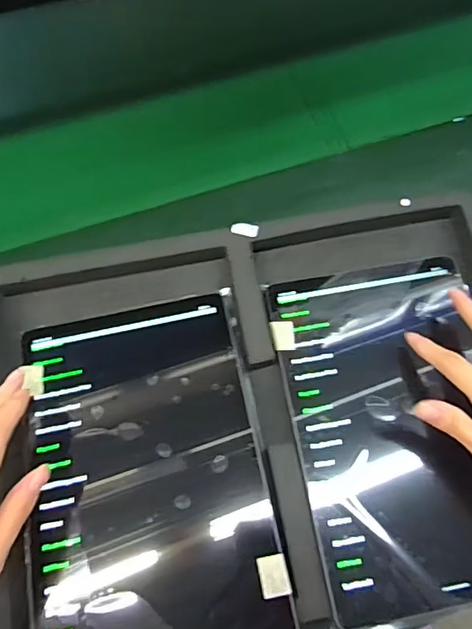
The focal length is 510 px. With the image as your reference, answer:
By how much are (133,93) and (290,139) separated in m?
0.240

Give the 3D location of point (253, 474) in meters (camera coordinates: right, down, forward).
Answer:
(0.013, 0.115, 0.372)

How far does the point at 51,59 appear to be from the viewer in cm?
60.6

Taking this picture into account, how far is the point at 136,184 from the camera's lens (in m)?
0.549

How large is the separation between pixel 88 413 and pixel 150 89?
44.3 cm

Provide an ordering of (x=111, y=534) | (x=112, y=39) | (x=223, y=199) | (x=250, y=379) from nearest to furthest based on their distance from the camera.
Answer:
1. (x=111, y=534)
2. (x=250, y=379)
3. (x=223, y=199)
4. (x=112, y=39)

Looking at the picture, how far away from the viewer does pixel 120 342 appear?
1.382 ft

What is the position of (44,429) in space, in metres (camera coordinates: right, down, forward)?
(-0.140, 0.084, 0.385)

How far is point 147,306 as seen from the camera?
428 mm

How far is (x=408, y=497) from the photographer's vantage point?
356mm

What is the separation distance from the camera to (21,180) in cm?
52.4

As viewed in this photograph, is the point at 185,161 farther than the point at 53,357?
Yes

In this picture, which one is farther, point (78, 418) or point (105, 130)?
point (105, 130)

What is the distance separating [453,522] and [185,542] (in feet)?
0.602

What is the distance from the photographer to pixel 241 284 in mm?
421

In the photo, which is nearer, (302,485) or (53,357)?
(302,485)

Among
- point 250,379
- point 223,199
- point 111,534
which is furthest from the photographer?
point 223,199

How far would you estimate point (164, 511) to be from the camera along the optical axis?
36.8cm

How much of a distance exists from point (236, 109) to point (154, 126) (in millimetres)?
87

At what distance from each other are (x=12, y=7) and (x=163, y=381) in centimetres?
49.3

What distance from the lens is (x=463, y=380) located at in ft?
1.122

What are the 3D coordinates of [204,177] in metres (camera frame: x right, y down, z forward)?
(-0.034, -0.150, 0.553)

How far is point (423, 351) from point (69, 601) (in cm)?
29.5
